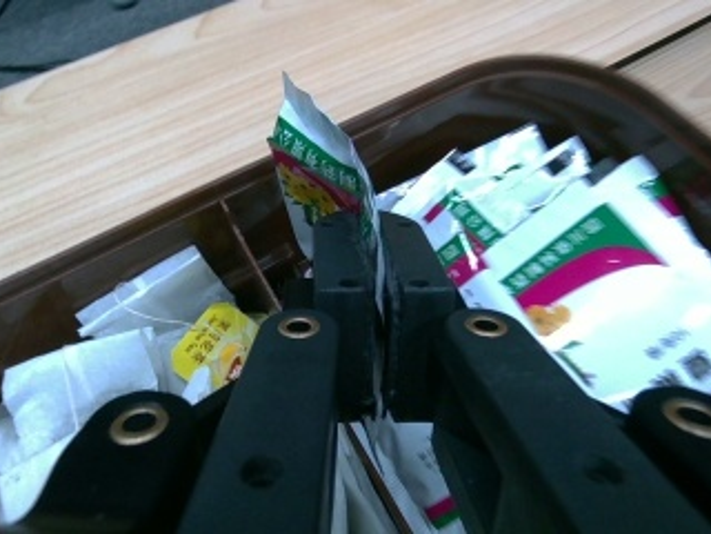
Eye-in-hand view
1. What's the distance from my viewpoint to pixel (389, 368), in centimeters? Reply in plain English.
Approximately 9.0 centimetres.
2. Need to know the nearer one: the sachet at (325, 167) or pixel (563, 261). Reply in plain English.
The sachet at (325, 167) is nearer the lens.
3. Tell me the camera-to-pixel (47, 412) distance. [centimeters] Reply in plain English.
Depth: 12.1 centimetres.
